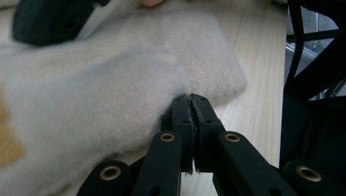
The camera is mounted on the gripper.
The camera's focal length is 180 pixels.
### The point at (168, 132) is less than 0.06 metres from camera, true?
No

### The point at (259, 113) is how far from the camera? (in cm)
14 centimetres

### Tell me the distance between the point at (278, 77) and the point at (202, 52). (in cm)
8 centimetres

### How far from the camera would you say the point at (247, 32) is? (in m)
0.17 metres

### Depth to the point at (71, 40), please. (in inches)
4 inches

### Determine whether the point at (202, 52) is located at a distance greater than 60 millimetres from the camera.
Yes

